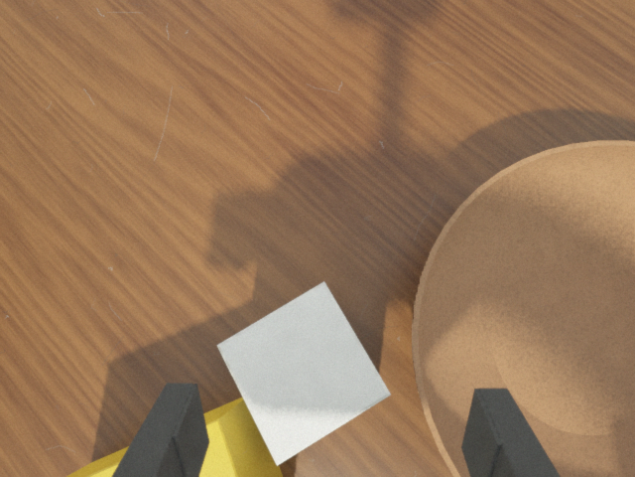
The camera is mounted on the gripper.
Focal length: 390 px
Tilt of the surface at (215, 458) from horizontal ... 0°
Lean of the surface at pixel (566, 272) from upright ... 90°
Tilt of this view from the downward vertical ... 13°
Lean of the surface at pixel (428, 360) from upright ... 38°
